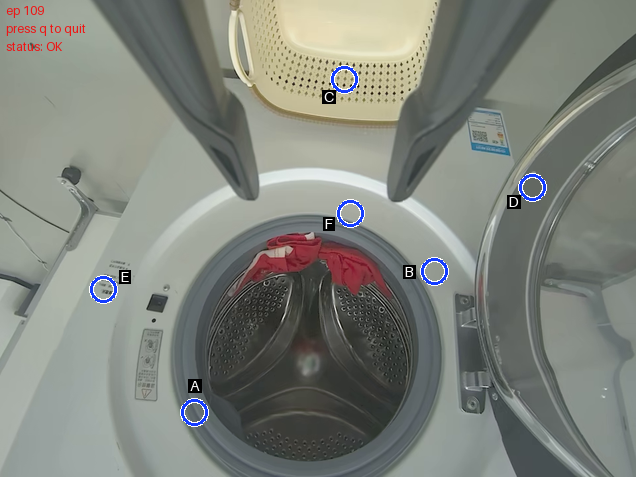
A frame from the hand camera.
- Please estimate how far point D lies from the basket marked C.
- 36 centimetres.
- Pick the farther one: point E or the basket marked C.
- The basket marked C.
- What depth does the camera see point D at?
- 29 centimetres.
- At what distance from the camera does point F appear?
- 48 centimetres.
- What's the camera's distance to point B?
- 44 centimetres.
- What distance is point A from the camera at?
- 37 centimetres.
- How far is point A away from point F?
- 32 centimetres.
